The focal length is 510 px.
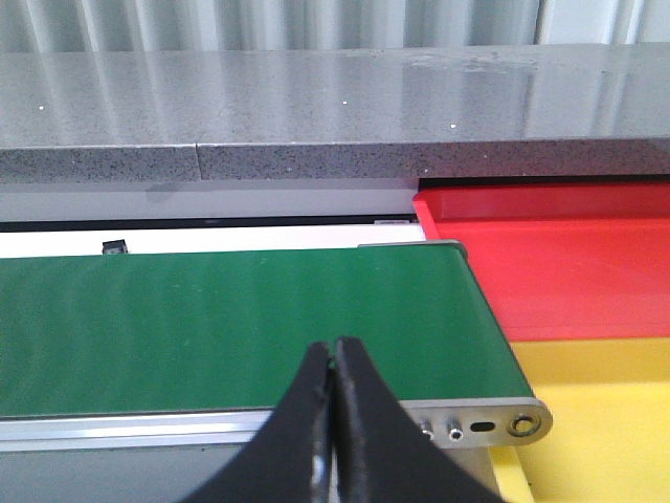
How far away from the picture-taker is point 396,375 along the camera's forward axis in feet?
0.854

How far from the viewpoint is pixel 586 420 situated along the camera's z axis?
0.315 m

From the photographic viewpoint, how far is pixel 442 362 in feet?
0.878

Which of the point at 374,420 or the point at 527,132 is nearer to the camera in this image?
the point at 374,420

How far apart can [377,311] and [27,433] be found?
0.614ft

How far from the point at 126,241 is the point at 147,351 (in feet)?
0.935

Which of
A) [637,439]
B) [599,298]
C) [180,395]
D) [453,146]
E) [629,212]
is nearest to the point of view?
[180,395]

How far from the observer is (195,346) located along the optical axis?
28.4cm

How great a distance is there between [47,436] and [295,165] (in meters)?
0.332

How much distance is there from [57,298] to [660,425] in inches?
14.81

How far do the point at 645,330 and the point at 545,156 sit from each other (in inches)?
7.48

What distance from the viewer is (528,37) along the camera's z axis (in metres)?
0.975

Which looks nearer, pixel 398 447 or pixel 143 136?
pixel 398 447

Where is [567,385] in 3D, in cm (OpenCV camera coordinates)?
(15.4, 9.5, 34.0)

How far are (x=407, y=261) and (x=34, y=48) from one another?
0.928 meters

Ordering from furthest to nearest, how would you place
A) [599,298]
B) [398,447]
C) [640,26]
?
[640,26] > [599,298] > [398,447]

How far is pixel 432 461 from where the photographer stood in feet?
0.227

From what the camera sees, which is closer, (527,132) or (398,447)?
(398,447)

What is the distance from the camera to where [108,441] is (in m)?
0.245

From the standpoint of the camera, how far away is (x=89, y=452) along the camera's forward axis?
249 millimetres

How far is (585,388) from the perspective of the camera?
1.106ft

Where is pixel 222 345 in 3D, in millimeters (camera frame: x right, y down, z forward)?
(-60, 58, 284)

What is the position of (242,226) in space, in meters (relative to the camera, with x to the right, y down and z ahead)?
(-0.098, -0.014, 0.561)
